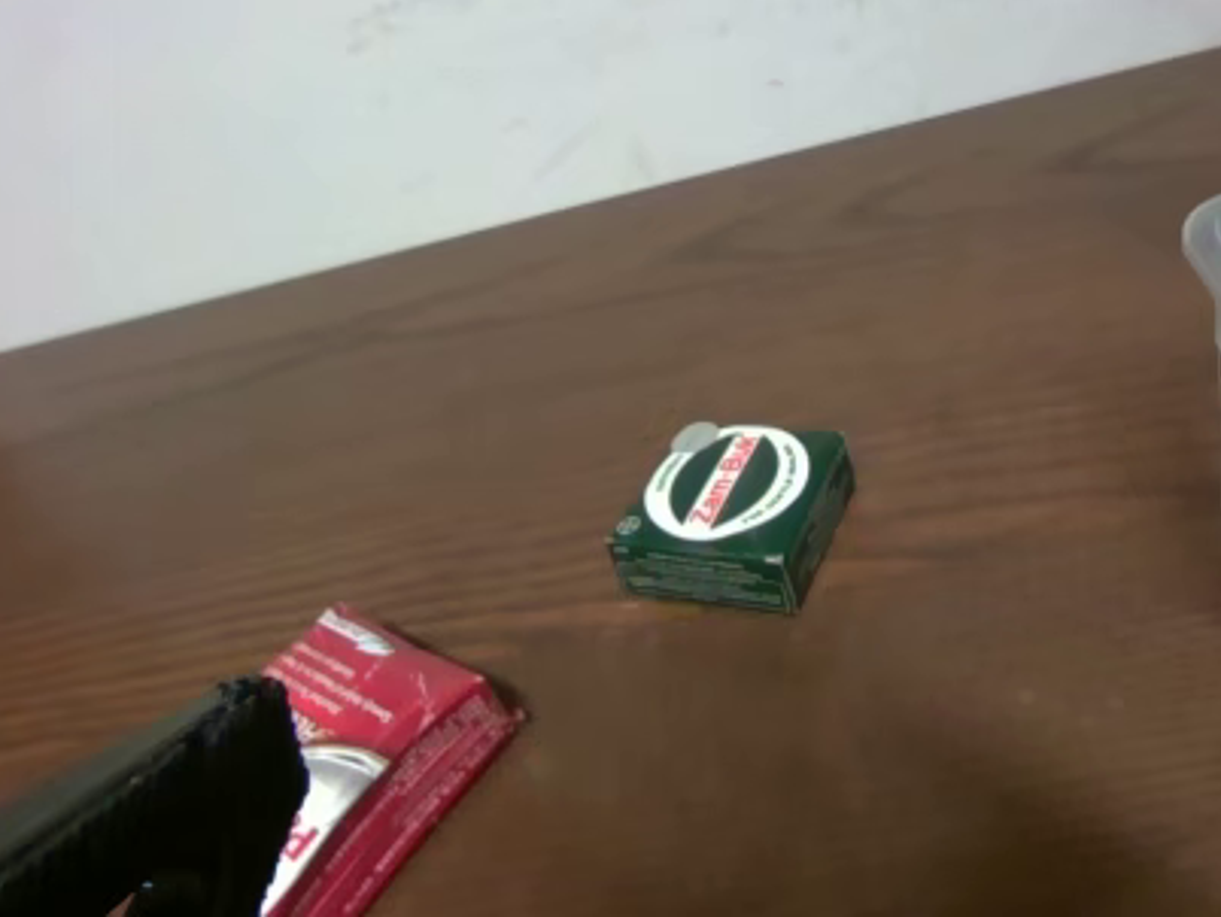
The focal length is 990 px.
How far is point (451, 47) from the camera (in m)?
0.563
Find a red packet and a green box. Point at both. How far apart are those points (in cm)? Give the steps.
Red packet: pixel (408, 721), depth ≈ 26.9 cm
Green box: pixel (724, 532), depth ≈ 31.1 cm
Gap in the image plane ≈ 9.7 cm
Depth gap = 31.1 − 26.9 = 4.2 cm
Total distance = √(gap in the image plane² + depth gap²) = √(9.7² + 4.2²) = 10.6 cm
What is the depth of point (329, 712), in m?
0.272
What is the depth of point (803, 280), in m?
0.477
